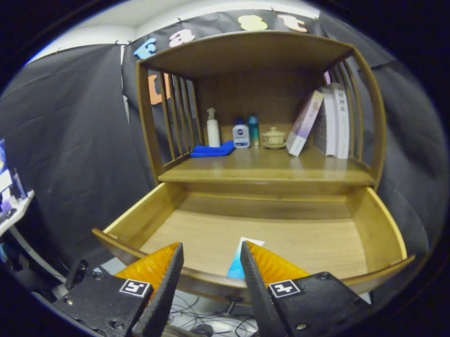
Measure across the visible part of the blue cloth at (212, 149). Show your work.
True size ≈ 15.9 cm
Edge pixels: (190, 153), (234, 147)
Size in the image = sqrt((234 - 190)^2 + (153 - 147)^2) = 44 px
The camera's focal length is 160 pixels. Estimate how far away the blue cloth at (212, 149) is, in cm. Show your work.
Depth = focal length * true size / size in the image = 160 * 15.9 / 44 = 57.8 cm
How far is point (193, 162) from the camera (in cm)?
49.3
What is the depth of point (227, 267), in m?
0.242
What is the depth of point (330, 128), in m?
0.350
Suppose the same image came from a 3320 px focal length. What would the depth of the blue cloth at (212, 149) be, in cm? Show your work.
Depth = focal length * true size / size in the image = 3320 * 15.9 / 44 = 1199.7 cm
